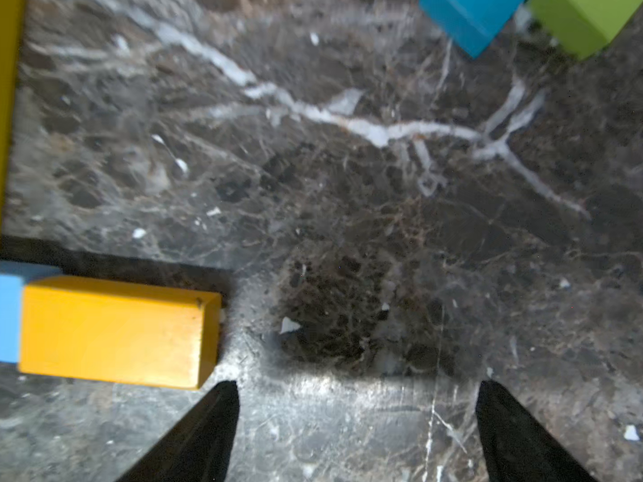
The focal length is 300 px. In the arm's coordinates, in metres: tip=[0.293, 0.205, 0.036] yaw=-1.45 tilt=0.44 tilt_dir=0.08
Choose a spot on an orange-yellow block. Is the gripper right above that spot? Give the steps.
Orange-yellow block: at (101, 329)
Going straight down, the gripper lands at: (355, 356)
Error right in the image ~ -0.086 m
Error up in the image ~ 0.015 m
Image right, in the arm's axes = (cos(yaw), sin(yaw)) = (cos(-1.45), sin(-1.45)) = (0.121, -0.993)
Image up, in the arm's axes = (-sin(yaw), cos(yaw)) = (0.993, 0.121)
Move = error right * image right + error up * image up = -0.086 * (0.121, -0.993) + 0.015 * (0.993, 0.121) = (0.004, 0.087) m
Goal = tip + move = (0.293, 0.205) + (0.004, 0.087) = (0.297, 0.292) m
Distance to move = sqrt(0.004**2 + 0.087**2) = 0.087 m
Lined up (within 0.02 m)? 0.087 >= 0.02, so no
